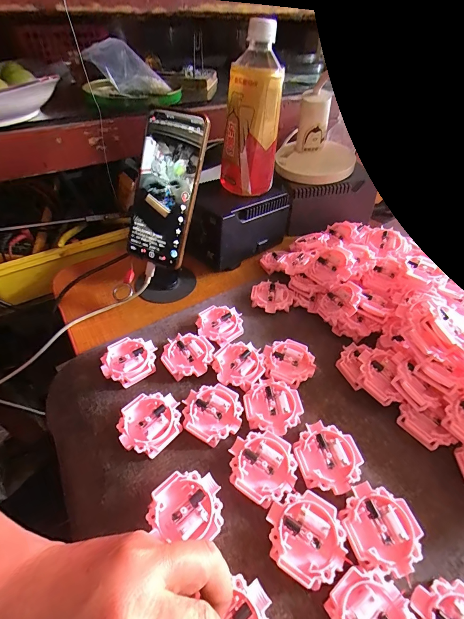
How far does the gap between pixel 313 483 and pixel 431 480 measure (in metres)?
0.103

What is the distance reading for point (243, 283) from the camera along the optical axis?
0.433 meters

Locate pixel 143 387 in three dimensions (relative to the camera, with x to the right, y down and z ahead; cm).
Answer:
(-8.9, 7.9, 30.8)

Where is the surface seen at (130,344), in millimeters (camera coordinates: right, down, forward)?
(-109, 38, 330)

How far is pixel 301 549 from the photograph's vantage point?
0.703 feet

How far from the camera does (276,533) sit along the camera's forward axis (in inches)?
8.60

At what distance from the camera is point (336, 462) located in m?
0.251

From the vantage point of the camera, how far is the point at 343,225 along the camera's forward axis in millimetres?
477

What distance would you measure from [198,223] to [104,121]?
0.550 ft

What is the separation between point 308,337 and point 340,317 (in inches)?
1.70

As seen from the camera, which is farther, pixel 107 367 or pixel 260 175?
pixel 260 175

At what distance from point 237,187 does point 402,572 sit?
42.7cm

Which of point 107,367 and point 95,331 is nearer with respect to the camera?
point 107,367

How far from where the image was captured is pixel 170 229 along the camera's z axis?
354 millimetres

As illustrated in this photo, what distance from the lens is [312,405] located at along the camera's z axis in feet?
0.978

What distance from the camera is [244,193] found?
1.401 ft

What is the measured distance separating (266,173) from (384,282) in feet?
0.709

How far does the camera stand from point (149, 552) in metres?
0.166

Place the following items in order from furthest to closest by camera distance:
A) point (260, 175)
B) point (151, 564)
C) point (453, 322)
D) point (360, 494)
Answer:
point (260, 175), point (453, 322), point (360, 494), point (151, 564)

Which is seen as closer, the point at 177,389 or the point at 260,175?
the point at 177,389

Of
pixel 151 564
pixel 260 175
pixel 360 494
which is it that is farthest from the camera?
pixel 260 175

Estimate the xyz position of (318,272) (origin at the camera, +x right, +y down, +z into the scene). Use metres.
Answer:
(0.109, -0.046, 0.388)

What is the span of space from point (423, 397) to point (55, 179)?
22.17 inches
